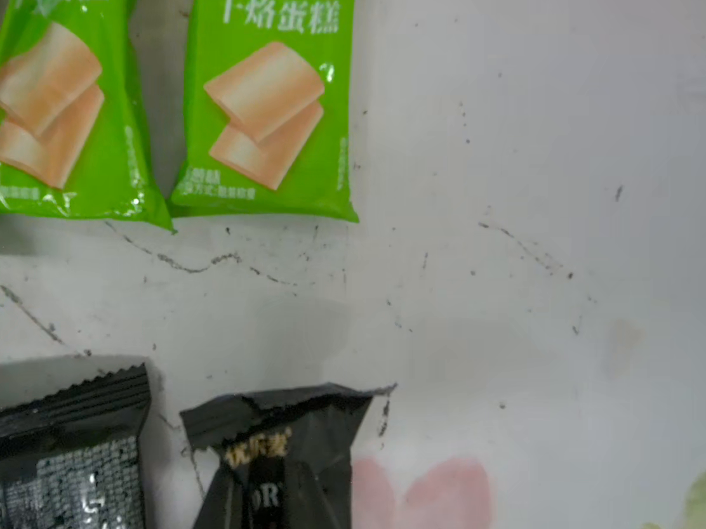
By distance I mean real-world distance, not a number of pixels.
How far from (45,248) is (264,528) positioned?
0.08 meters

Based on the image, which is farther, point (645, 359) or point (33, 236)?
point (645, 359)

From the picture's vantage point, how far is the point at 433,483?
0.496 feet

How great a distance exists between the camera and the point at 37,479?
0.299 ft

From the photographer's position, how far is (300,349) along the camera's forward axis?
0.421ft

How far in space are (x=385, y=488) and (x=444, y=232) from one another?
78mm

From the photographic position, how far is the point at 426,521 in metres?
0.15

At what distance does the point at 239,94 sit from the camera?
10.0cm

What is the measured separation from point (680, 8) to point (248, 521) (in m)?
0.20

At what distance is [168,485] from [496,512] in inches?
4.32

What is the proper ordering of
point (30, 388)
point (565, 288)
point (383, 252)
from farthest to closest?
point (565, 288) → point (383, 252) → point (30, 388)

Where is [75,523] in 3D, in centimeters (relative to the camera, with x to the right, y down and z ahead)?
(-6.8, 6.0, 9.6)

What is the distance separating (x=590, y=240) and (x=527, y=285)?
1.09 inches

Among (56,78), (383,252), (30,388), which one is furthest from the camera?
(383,252)

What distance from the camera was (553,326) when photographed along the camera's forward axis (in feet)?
0.54

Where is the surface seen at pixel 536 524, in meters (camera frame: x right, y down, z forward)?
(0.060, 0.083, 0.168)

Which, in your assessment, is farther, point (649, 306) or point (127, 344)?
point (649, 306)

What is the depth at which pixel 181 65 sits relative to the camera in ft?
0.35

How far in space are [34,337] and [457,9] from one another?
153 millimetres

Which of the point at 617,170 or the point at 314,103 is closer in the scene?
the point at 314,103

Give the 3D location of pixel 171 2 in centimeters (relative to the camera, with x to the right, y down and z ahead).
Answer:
(-4.9, -6.6, 10.5)

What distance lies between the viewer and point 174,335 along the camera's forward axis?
0.372 feet

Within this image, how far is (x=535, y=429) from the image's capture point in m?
0.17
